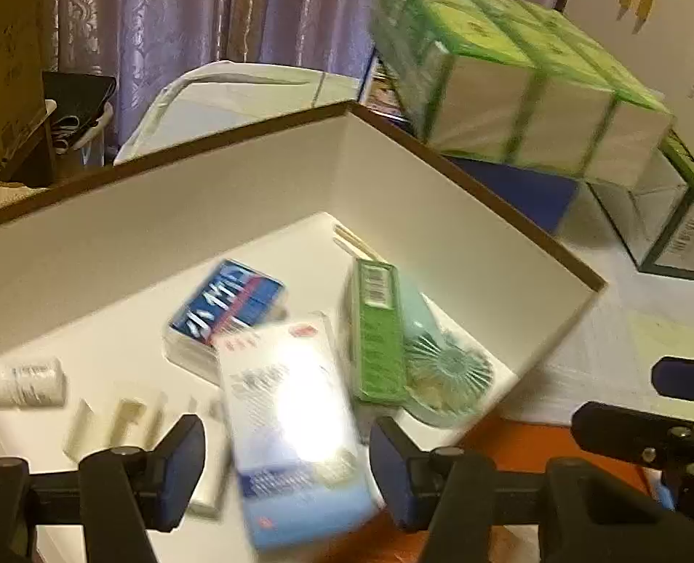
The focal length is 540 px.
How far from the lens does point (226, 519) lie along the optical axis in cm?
28.3

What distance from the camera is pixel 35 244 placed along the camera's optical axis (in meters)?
0.28

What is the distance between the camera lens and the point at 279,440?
260mm

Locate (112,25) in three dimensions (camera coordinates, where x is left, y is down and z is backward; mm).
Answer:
(695, -795, -1414)

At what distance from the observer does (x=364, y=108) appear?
0.42m

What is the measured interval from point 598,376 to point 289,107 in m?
0.45

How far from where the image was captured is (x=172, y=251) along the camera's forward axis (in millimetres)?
383

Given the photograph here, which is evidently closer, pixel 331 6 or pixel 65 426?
pixel 65 426

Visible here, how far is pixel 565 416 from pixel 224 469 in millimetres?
258

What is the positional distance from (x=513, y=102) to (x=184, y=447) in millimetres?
387

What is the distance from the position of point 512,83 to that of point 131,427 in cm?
36.9

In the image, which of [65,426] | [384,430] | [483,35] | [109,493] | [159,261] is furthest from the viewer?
[483,35]

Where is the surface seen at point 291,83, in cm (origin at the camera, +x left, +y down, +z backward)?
(6.8, -25.7, -66.7)

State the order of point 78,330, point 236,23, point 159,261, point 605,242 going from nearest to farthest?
point 78,330 < point 159,261 < point 605,242 < point 236,23

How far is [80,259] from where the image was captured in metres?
0.32

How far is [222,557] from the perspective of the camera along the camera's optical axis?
265 mm

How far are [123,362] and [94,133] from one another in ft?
4.27

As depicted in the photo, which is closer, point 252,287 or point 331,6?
point 252,287

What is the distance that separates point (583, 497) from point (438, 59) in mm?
371

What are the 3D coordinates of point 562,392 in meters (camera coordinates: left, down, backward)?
(-0.174, 0.087, -0.404)

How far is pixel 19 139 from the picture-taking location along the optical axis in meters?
1.00

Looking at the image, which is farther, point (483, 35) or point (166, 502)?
point (483, 35)

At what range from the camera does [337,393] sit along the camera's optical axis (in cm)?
27.9
